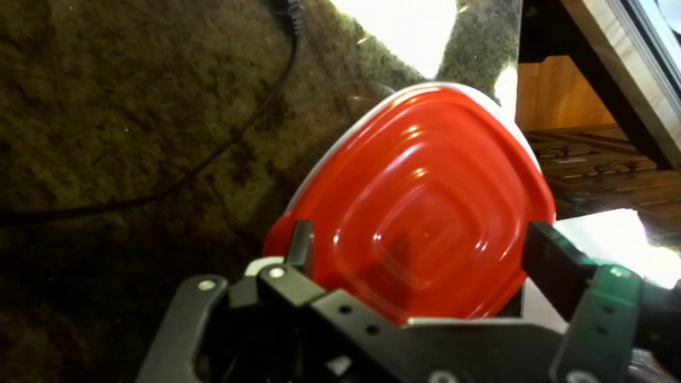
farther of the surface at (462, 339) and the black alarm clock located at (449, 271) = not in frame
